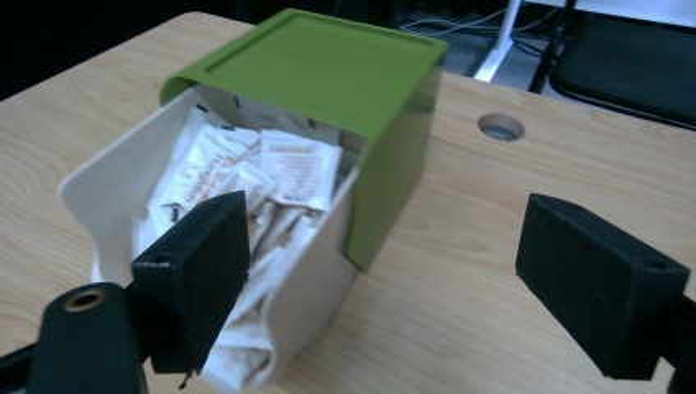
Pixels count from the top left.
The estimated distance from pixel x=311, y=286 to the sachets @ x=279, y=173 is 77 mm.
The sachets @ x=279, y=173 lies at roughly 221 mm from the camera.
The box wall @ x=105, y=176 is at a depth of 200 mm.
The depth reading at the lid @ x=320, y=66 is 233 mm.
